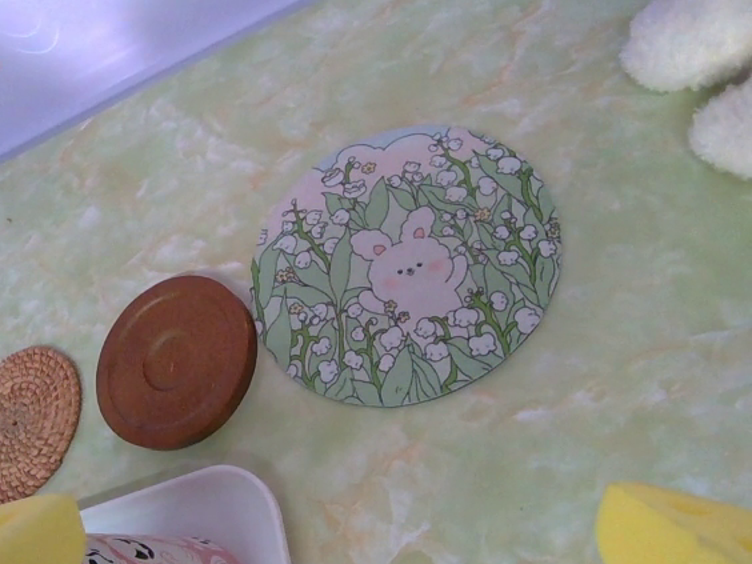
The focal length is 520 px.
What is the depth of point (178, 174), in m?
0.39
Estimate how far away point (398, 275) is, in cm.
29.5
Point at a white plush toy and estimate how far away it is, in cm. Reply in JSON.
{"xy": [691, 36], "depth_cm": 24.2}
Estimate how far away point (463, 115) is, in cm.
32.3
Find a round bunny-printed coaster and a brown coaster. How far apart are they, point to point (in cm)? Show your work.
Round bunny-printed coaster: pixel (407, 263), depth ≈ 29.6 cm
Brown coaster: pixel (179, 355), depth ≈ 31.9 cm
Offset across the image ≈ 14.7 cm
Depth offset = 31.9 - 29.6 = 2.3 cm
Straight-line distance = √(offset across the image² + depth offset²) = √(14.7² + 2.3²) = 14.9 cm
